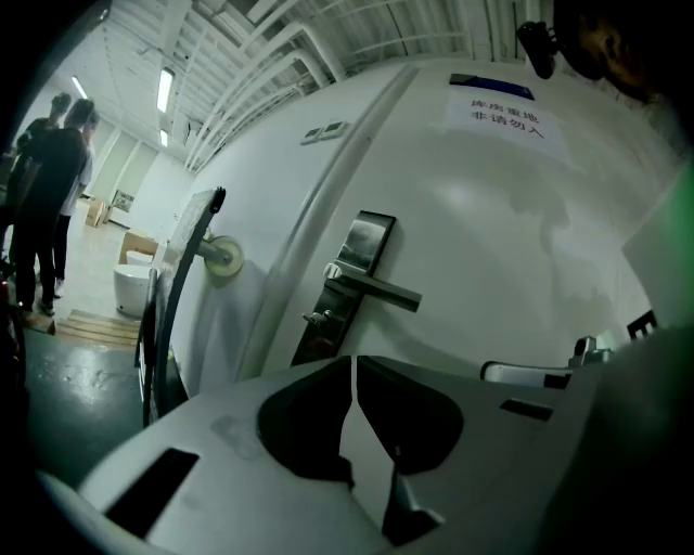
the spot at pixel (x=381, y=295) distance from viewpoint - 18 cm.
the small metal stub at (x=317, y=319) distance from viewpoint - 26 cm.
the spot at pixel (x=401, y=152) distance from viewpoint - 29 cm.
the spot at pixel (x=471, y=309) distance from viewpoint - 19 cm.
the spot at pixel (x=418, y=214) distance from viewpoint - 25 cm.
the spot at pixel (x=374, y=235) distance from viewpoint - 26 cm.
